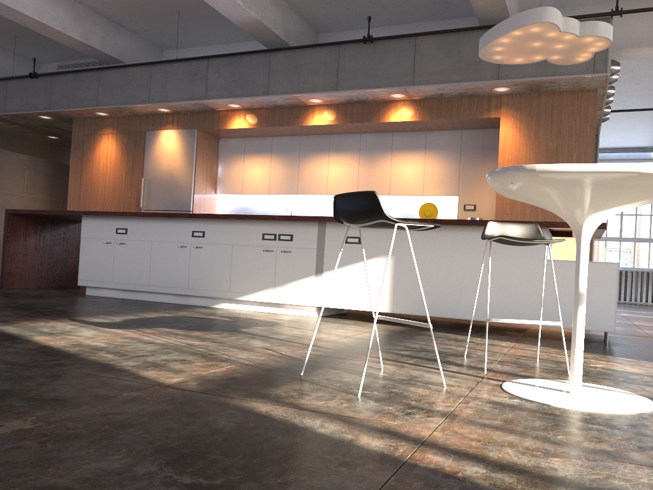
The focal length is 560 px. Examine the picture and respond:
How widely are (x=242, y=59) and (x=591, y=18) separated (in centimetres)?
440

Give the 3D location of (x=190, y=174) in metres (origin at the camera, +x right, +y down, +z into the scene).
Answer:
(-2.42, -1.25, 8.52)

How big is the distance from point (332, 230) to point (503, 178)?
3139 millimetres

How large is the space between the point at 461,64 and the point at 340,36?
248cm

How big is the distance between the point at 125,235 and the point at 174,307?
1.23 m

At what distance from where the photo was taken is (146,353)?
2.90 meters

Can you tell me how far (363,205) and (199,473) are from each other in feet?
4.44

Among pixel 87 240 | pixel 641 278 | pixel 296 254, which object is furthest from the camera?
pixel 641 278

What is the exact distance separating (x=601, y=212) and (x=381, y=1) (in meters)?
5.91

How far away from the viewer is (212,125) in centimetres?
847

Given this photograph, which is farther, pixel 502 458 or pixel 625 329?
pixel 625 329

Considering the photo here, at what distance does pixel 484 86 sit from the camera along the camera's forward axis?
665cm

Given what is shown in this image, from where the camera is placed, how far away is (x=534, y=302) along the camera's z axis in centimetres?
467

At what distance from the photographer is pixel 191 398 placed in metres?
2.03

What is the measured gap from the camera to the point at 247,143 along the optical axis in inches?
349

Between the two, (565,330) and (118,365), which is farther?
(565,330)

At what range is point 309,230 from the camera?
545 cm

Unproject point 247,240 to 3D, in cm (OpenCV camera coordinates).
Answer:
(-104, -17, 570)

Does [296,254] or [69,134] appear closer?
[296,254]

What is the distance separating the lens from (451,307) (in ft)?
16.1

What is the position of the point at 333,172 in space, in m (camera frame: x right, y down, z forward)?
(-0.26, -1.25, 8.30)

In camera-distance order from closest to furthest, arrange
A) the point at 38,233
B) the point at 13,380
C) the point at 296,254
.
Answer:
1. the point at 13,380
2. the point at 296,254
3. the point at 38,233

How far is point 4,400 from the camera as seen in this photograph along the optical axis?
186 cm
